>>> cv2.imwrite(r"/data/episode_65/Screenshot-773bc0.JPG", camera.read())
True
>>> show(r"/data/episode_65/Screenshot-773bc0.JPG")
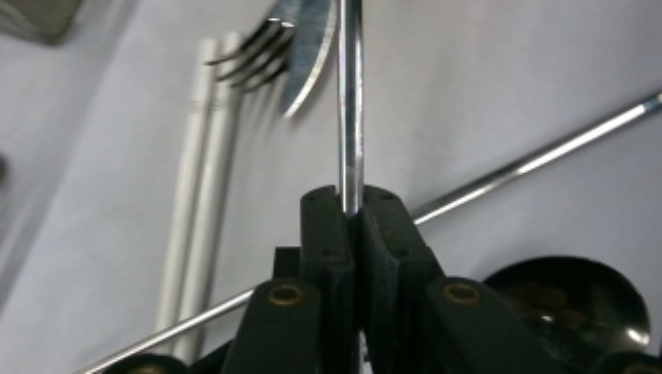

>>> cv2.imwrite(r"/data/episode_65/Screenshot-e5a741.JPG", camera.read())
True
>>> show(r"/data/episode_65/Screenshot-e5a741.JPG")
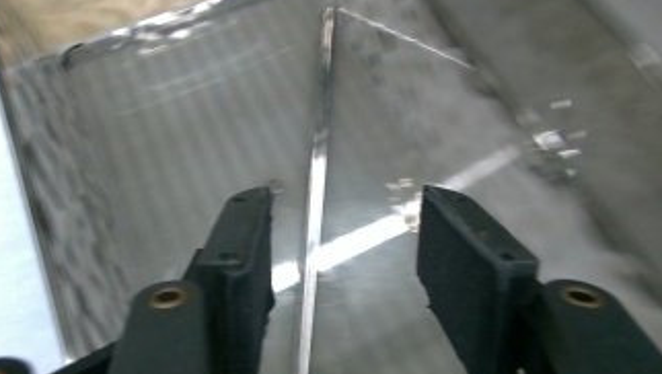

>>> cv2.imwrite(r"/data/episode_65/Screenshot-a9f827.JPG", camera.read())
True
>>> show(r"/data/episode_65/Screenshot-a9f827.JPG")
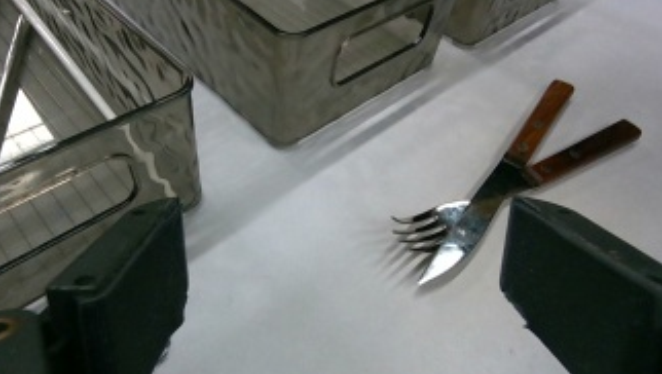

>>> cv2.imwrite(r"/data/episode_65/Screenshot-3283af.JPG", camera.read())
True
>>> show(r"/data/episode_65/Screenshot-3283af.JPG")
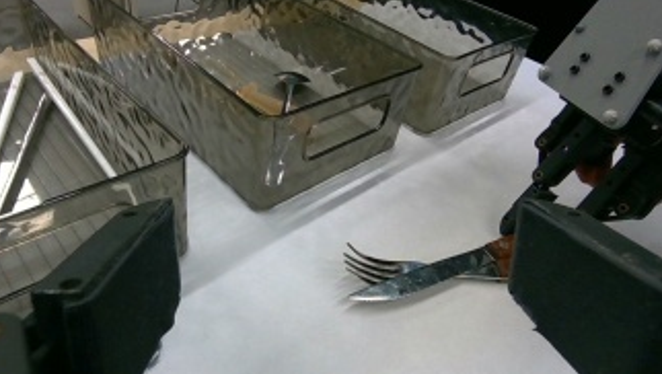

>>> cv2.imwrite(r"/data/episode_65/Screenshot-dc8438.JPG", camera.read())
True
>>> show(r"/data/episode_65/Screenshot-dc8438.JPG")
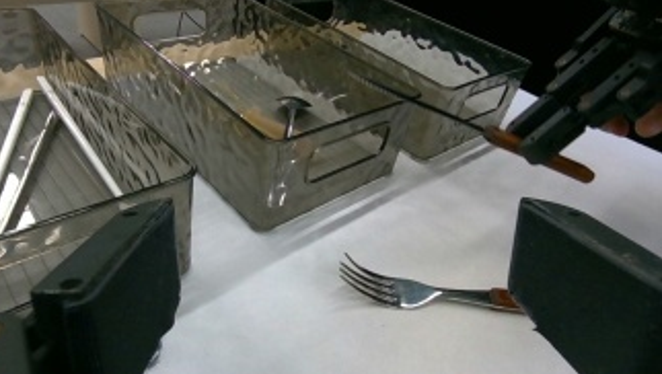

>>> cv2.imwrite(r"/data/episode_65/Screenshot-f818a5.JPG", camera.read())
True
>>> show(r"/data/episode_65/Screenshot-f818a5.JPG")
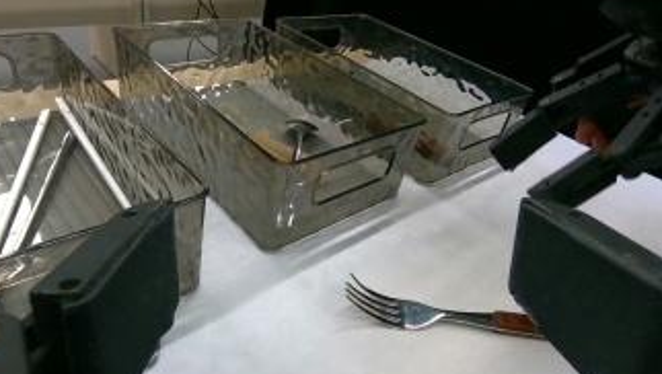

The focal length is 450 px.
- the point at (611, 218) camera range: 17.4 in
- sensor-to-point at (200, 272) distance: 10.6 in
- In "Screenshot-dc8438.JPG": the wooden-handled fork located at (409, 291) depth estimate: 11.3 in
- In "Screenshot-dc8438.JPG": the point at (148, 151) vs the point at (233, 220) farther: The point at (233, 220)
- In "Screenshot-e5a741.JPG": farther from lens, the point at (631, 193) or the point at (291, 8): The point at (291, 8)
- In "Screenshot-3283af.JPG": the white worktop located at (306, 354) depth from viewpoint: 9.0 in
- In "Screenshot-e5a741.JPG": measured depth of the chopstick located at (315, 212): 8.2 in
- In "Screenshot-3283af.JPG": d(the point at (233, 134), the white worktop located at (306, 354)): 5.5 in
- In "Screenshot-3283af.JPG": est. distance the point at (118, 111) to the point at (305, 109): 4.6 in
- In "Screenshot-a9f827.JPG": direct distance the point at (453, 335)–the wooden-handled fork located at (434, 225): 2.3 in
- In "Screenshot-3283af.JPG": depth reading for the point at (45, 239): 9.9 in
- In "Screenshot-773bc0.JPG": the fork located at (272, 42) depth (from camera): 6.9 in
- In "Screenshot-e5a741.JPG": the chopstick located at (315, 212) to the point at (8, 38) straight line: 5.6 in
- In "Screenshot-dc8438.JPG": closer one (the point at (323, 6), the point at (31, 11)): The point at (31, 11)
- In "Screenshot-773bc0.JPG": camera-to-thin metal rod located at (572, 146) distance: 6.1 in
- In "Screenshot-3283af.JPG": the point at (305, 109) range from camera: 10.5 in
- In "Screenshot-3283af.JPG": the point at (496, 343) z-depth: 10.0 in
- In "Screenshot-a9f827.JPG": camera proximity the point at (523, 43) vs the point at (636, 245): The point at (636, 245)
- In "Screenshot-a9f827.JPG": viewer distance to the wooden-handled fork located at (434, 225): 9.4 in
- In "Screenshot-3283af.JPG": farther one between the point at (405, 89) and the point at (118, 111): The point at (405, 89)
